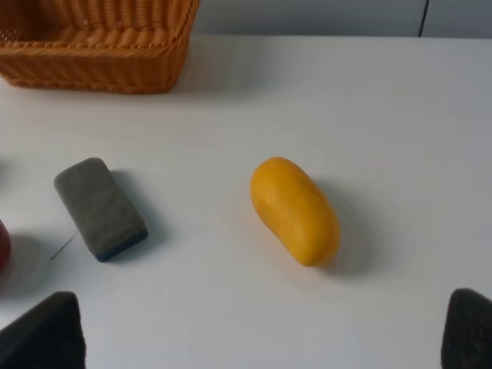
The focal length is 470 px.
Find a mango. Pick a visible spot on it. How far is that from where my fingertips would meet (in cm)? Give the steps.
Where the fingertips would meet: pixel (257, 301), depth ≈ 12.0 cm
Mango: pixel (294, 210), depth ≈ 39.2 cm
Forward = object depth - fingertip depth = 39.2 - 12.0 = 27.2 cm
Right of the fingertips ≈ 3.7 cm
Down from the fingertips ≈ -0.9 cm
Straight-line distance = sqrt(forward^2 + right^2 + down^2) = sqrt(27.2^2 + 3.7^2 + (-0.9)^2) = 27.5 cm
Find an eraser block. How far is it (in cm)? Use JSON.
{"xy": [100, 207], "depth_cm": 44.4}
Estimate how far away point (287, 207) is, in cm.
39.6
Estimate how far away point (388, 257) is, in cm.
42.4
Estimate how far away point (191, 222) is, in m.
0.46
